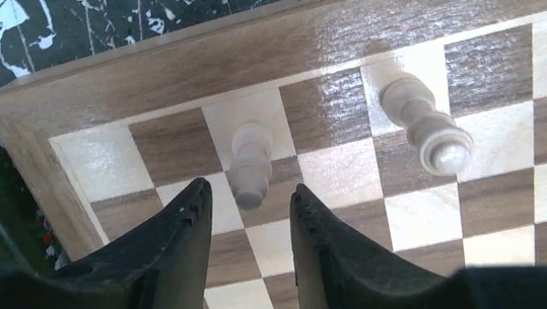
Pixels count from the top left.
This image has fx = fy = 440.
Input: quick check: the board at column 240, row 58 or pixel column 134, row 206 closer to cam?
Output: the board at column 240, row 58
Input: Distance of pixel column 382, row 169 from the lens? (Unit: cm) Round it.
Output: 18 cm
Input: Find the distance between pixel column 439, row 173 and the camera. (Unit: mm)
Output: 128 mm
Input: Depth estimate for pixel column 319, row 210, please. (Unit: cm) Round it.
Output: 11 cm
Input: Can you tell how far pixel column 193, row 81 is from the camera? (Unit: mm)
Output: 162 mm
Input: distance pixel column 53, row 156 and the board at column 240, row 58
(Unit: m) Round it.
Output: 0.09 m
